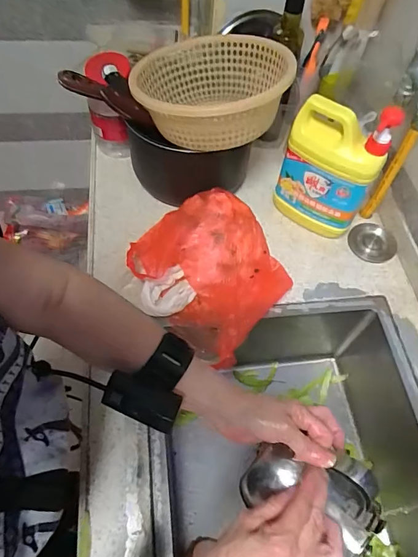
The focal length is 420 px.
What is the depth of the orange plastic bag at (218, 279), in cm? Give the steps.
Edge pixels: (152, 226), (263, 316)
True span ~ 22.6 cm
Span in pixels = sqrt((263 - 152)**2 + (316 - 226)**2) = 143 px
Depth = focal length * true span / span in pixels = 420 * 22.6 / 143 = 66.4 cm
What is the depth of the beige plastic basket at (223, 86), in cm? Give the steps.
Edge pixels: (128, 82), (293, 82)
True span ~ 25.1 cm
Span in pixels = 293 - 128 = 165 px
Depth = focal length * true span / span in pixels = 420 * 25.1 / 165 = 63.9 cm
